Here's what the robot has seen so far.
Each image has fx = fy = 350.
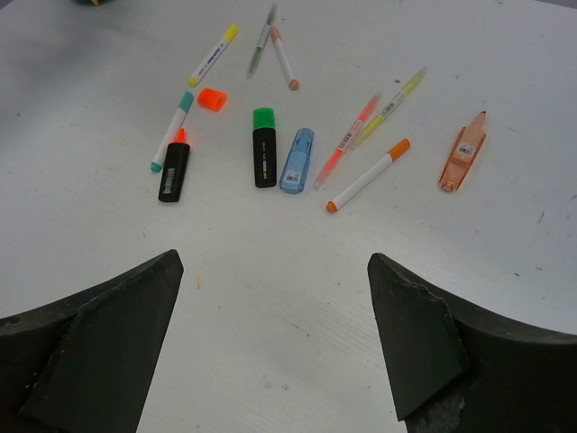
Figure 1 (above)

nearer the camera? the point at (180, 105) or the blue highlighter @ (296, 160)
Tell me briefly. It's the blue highlighter @ (296, 160).
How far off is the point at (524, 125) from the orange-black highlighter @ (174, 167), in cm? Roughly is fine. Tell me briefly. They're about 40 cm apart.
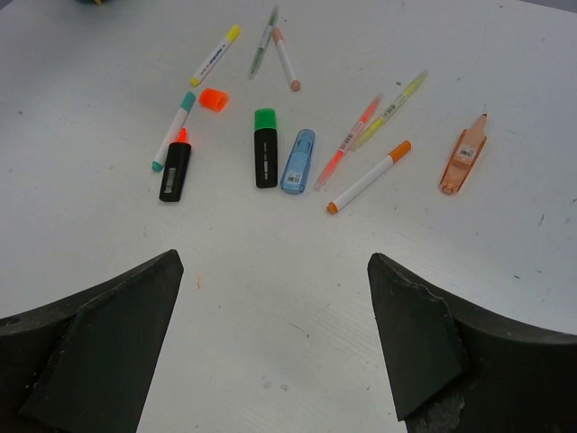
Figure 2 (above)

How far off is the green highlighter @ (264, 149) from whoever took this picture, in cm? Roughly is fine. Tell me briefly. About 41 cm.
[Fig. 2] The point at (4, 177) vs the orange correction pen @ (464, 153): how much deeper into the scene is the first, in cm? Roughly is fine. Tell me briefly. by 8 cm
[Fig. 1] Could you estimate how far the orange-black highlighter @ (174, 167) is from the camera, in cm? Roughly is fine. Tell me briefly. It's about 41 cm away.
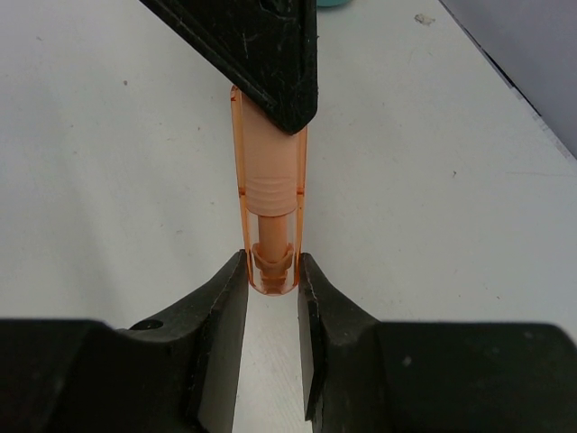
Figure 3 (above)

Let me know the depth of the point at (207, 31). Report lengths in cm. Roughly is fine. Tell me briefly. It's 9 cm away.
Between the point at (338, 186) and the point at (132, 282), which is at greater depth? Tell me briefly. Looks like the point at (338, 186).
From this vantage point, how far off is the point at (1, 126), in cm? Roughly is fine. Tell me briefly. The point at (1, 126) sits about 37 cm away.
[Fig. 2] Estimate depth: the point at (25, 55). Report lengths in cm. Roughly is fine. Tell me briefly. Approximately 56 cm.
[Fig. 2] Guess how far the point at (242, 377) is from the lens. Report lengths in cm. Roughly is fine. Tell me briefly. About 31 cm.
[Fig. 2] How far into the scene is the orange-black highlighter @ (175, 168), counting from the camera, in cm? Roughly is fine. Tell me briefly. The camera is 41 cm from the orange-black highlighter @ (175, 168).
